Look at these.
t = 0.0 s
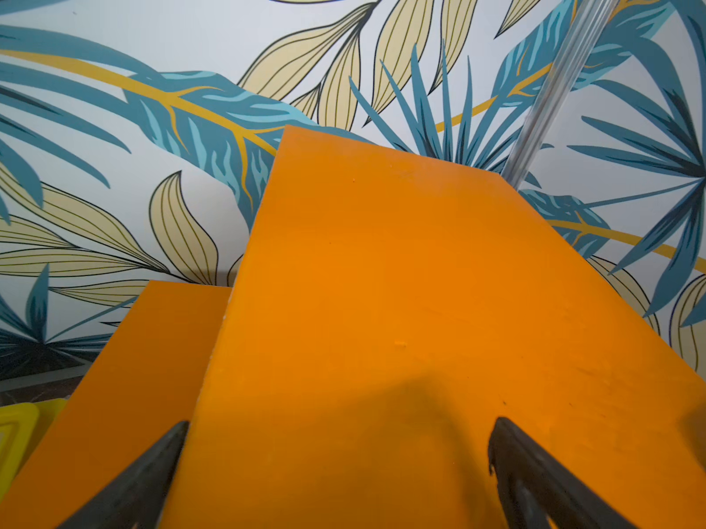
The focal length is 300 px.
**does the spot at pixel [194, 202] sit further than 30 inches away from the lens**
no

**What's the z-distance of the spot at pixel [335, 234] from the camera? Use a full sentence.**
The spot at pixel [335, 234] appears at a camera distance of 6.8 inches.

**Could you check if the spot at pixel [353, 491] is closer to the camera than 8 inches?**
yes

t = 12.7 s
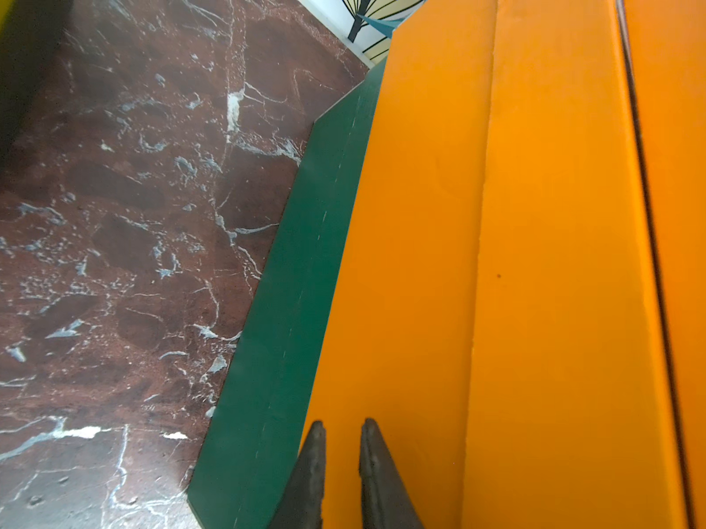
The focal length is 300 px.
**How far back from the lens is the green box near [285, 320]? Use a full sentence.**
The camera is separated from the green box near [285, 320] by 7.7 inches.

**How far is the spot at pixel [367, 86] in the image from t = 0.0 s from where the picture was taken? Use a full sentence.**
In camera coordinates, the spot at pixel [367, 86] in the image from t = 0.0 s has a depth of 17.5 inches.

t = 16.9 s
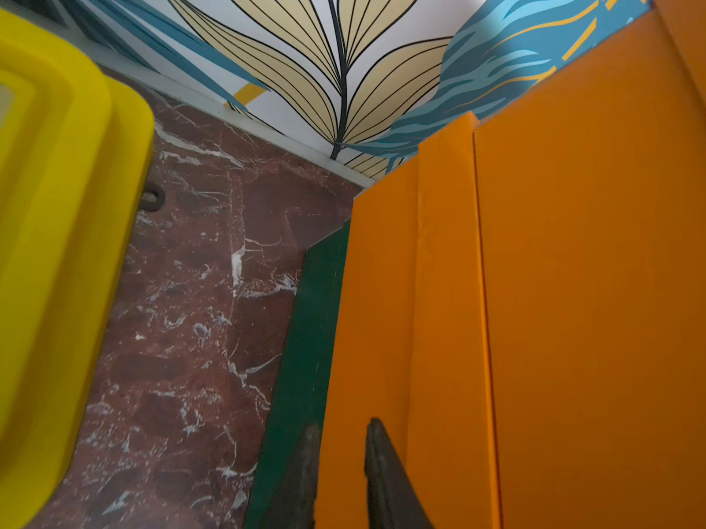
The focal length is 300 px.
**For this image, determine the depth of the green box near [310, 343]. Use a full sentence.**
The range from the camera to the green box near [310, 343] is 11.1 inches.

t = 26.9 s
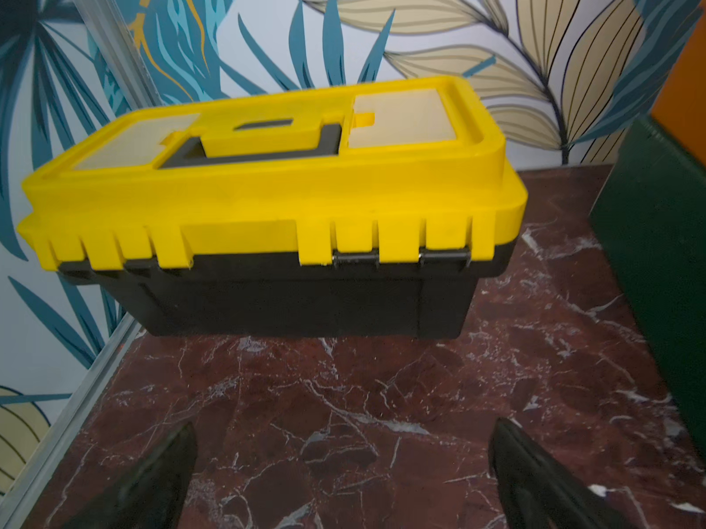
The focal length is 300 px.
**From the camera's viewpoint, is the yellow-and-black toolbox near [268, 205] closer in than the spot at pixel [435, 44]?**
yes

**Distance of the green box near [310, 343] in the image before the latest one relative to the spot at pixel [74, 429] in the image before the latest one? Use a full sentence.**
distance from the spot at pixel [74, 429] in the image before the latest one to the green box near [310, 343] in the image before the latest one is roughly 7.3 inches

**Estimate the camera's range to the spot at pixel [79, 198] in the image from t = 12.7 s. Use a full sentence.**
The spot at pixel [79, 198] in the image from t = 12.7 s is at a depth of 7.1 inches.

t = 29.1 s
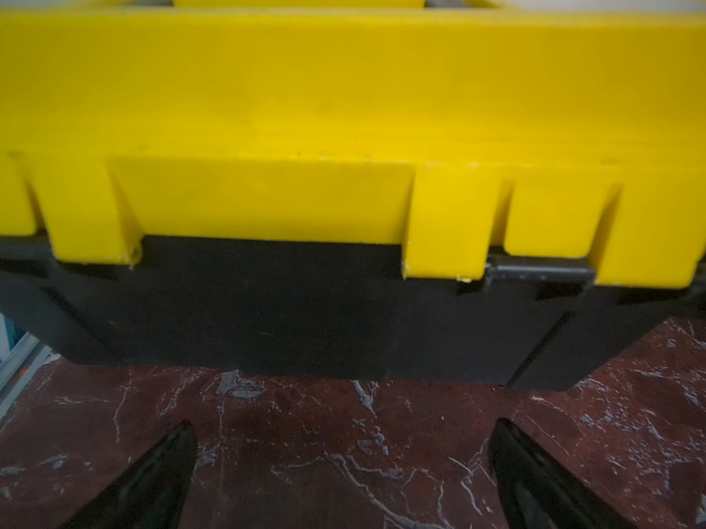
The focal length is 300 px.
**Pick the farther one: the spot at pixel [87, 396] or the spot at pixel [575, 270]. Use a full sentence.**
In this photo, of the spot at pixel [87, 396] and the spot at pixel [575, 270], the more distant one is the spot at pixel [87, 396].

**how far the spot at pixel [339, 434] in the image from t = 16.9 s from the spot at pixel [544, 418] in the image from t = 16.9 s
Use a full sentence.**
Measured in 3D, the distance from the spot at pixel [339, 434] in the image from t = 16.9 s to the spot at pixel [544, 418] in the image from t = 16.9 s is 4.6 inches.

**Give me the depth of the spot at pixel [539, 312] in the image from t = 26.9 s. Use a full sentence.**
The camera sees the spot at pixel [539, 312] in the image from t = 26.9 s at a depth of 12.0 inches.

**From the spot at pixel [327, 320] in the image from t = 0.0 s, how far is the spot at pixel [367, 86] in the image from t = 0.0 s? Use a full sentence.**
The spot at pixel [327, 320] in the image from t = 0.0 s and the spot at pixel [367, 86] in the image from t = 0.0 s sit about 16.4 inches from each other.

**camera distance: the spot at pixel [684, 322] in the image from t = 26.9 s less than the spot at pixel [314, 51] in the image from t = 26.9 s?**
yes

